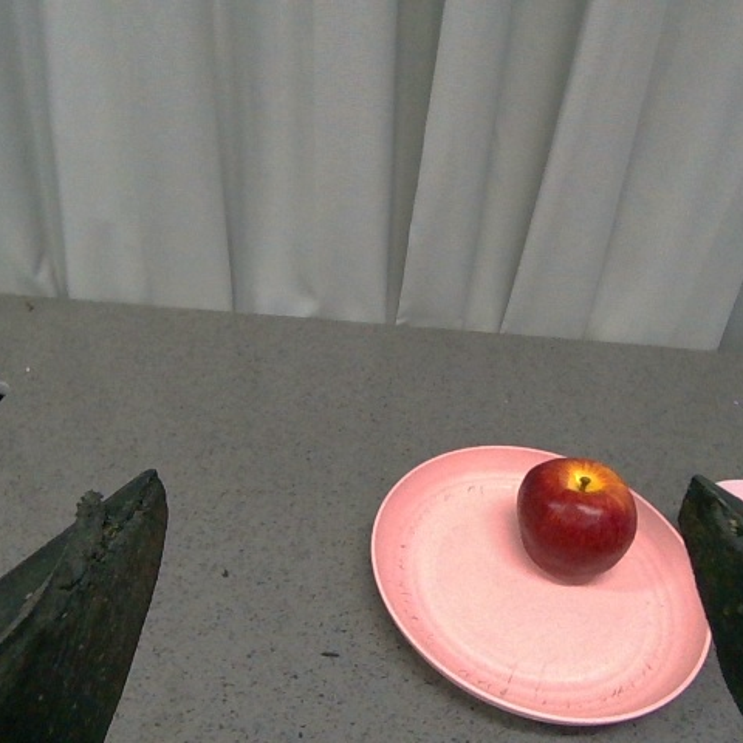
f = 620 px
1. If the frame stays fixed, which way must the picture move to put the apple in the centre, right or left?
Left.
2. Of the two upright gridlines in a rule-of-thirds overlay, which one, left or right, is more distant from the apple?
Left.
